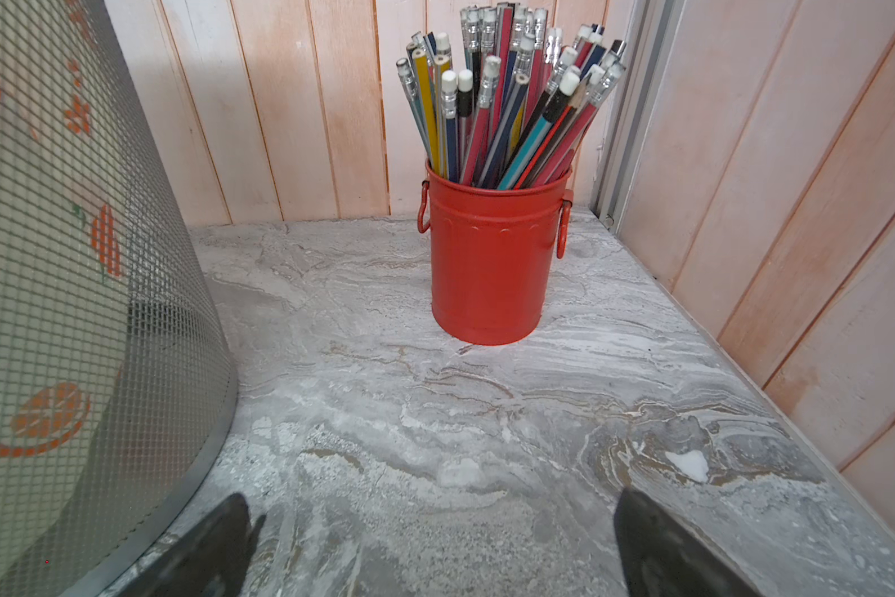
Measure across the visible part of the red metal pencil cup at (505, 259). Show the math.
True size ≈ 8.7 cm
Edges: (431, 259), (553, 259)
Size in the image = 553 - 431 = 122 px
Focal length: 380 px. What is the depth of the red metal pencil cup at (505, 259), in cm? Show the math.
Depth = focal length · true size / size in the image = 380 · 8.7 / 122 = 27.1 cm
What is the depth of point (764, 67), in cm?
29.0
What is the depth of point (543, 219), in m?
0.239
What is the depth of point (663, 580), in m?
0.078
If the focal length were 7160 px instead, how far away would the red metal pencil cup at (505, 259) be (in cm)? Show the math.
Depth = focal length · true size / size in the image = 7160 · 8.7 / 122 = 510.6 cm
